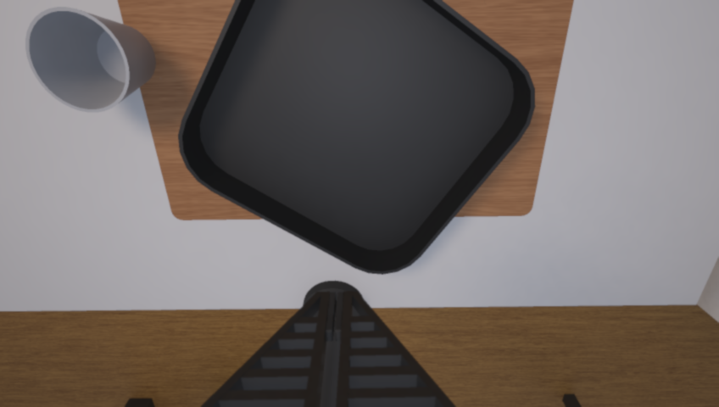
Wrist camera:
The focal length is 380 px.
**Question:** How far forward along the gripper's pointing direction does the cup near [87, 58] sit relative to the gripper's fingertips, in inches?
**Answer:** 12.6

**Question:** How far forward along the gripper's pointing direction does the bin near [354, 121] sit relative to the gripper's fingertips, in inches?
**Answer:** 13.2

**Question:** How far forward along the gripper's pointing direction does the spot at pixel [296, 299] sit relative to the gripper's fingertips, in inches?
**Answer:** 13.4

**Question:** How far forward along the gripper's pointing direction does the spot at pixel [85, 45] sit relative to the gripper's fingertips, in inches?
**Answer:** 12.5

**Question:** How far forward along the gripper's pointing direction does the spot at pixel [290, 127] sit relative to the gripper's fingertips, in inches?
**Answer:** 13.2

